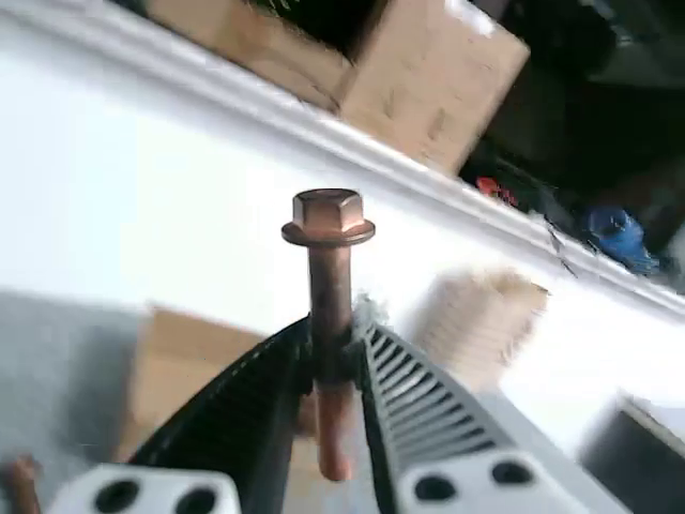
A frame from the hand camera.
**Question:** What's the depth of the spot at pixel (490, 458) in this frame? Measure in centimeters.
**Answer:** 7.9 cm

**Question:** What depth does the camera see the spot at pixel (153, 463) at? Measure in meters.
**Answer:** 0.082 m

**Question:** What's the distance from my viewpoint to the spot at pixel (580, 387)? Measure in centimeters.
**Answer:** 86.5 cm

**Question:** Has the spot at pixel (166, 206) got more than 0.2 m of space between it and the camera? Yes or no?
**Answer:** yes

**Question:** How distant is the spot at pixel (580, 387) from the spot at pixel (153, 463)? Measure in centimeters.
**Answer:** 92.8 cm

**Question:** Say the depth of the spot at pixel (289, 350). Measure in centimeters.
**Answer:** 11.7 cm

